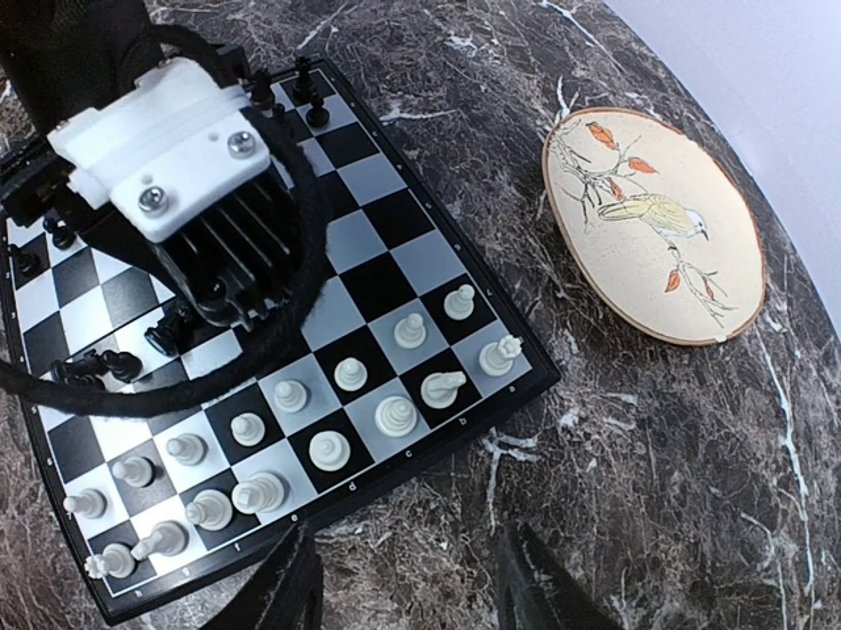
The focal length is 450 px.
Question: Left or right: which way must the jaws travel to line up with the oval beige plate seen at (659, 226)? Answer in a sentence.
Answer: To center on the oval beige plate seen at (659, 226), the arm must translate right.

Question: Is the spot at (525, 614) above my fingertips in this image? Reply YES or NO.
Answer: NO.

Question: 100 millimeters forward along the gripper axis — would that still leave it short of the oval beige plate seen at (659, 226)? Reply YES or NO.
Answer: YES

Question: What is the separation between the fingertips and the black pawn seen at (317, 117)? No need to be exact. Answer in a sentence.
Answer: From the fingertips, the distance to the black pawn seen at (317, 117) comes to 0.26 meters.

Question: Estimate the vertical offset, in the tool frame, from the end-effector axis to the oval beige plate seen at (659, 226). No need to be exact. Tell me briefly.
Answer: It's 0.02 meters up.

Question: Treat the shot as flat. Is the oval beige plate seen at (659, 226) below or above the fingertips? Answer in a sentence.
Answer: The oval beige plate seen at (659, 226) appears above the fingertips in the shot.

